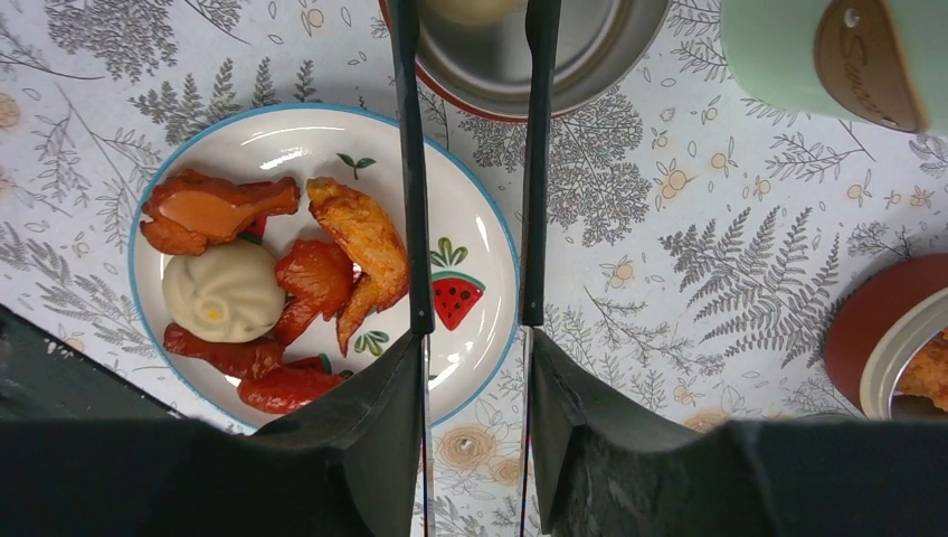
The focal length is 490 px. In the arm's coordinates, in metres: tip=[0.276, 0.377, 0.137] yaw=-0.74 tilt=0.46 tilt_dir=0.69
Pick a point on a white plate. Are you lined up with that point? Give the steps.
White plate: at (274, 142)
Going straight down, the gripper lands at: (463, 218)
Gap right in the image ≈ -0.090 m
Gap up in the image ≈ 0.042 m
Image right, in the arm's axes = (cos(yaw), sin(yaw)) = (cos(-0.74), sin(-0.74)) = (0.738, -0.674)
Image up, in the arm's axes = (-sin(yaw), cos(yaw)) = (0.674, 0.738)
Move = gap right * image right + gap up * image up = -0.090 * (0.738, -0.674) + 0.042 * (0.674, 0.738) = (-0.038, 0.092) m
Goal = tip + move = (0.276, 0.377) + (-0.038, 0.092) = (0.238, 0.469) m
Length of the move = sqrt((-0.038)^2 + 0.092^2) = 0.100 m
Lined up (within 0.02 m)? 0.100 >= 0.02, so no
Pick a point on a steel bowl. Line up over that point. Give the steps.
Steel bowl: at (472, 55)
Going straight down, the gripper lands at: (463, 218)
Gap right in the image ≈ 0.006 m
Gap up in the image ≈ 0.080 m
Image right, in the arm's axes = (cos(yaw), sin(yaw)) = (cos(-0.74), sin(-0.74)) = (0.738, -0.674)
Image up, in the arm's axes = (-sin(yaw), cos(yaw)) = (0.674, 0.738)
Move = gap right * image right + gap up * image up = 0.006 * (0.738, -0.674) + 0.080 * (0.674, 0.738) = (0.058, 0.055) m
Goal = tip + move = (0.276, 0.377) + (0.058, 0.055) = (0.334, 0.432) m
Length of the move = sqrt(0.058^2 + 0.055^2) = 0.080 m
Already lined up (within 0.02 m)? 0.080 >= 0.02, so no
